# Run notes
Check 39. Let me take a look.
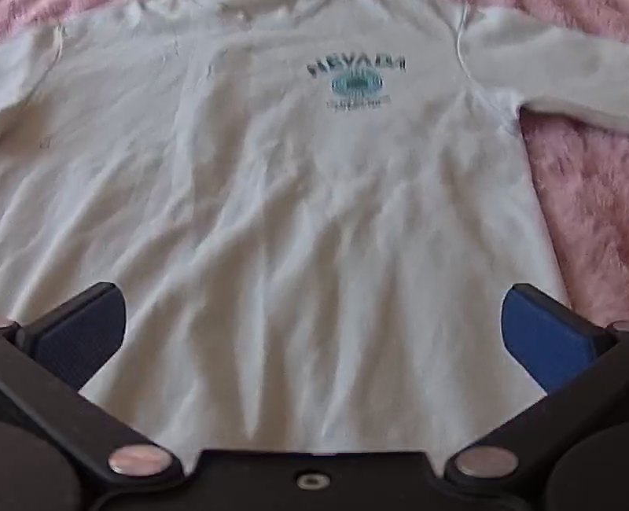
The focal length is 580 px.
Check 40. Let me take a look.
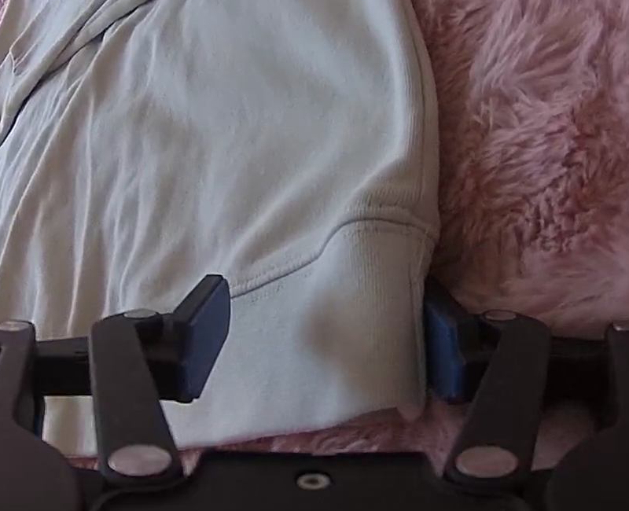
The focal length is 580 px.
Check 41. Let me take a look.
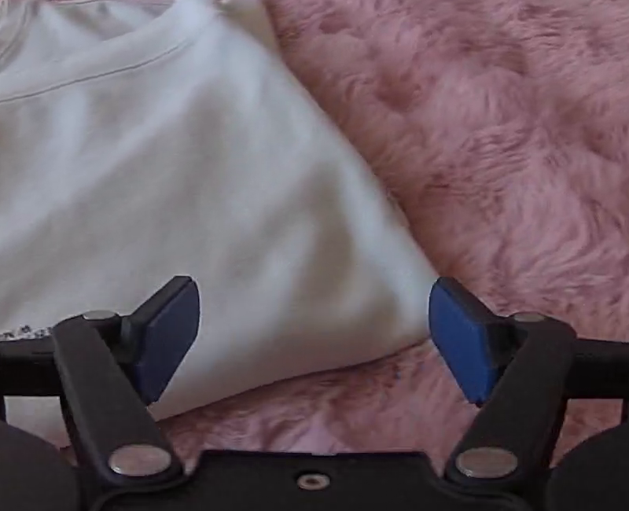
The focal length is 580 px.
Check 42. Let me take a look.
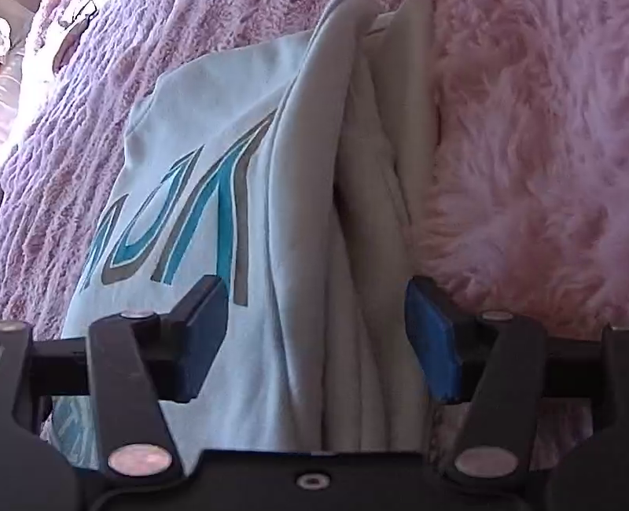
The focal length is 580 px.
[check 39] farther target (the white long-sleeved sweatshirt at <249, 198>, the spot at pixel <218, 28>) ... the spot at pixel <218, 28>
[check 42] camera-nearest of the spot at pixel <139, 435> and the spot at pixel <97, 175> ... the spot at pixel <139, 435>
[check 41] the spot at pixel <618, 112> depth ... 24.0 centimetres
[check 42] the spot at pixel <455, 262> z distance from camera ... 14.3 centimetres
